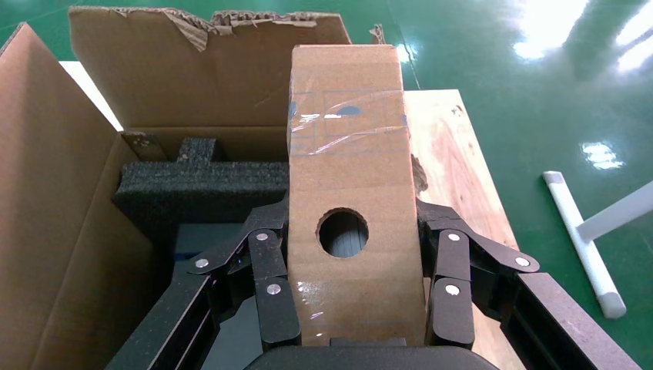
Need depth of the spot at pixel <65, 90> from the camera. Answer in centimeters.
It's about 31.7 centimeters away.
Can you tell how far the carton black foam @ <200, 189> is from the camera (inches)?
Close to 14.8 inches.
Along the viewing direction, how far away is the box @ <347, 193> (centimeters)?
Approximately 12.8 centimeters.
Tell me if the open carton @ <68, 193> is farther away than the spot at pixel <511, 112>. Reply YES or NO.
NO
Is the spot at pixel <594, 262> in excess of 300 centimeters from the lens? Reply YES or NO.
NO
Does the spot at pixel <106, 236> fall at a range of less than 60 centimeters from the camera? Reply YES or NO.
YES
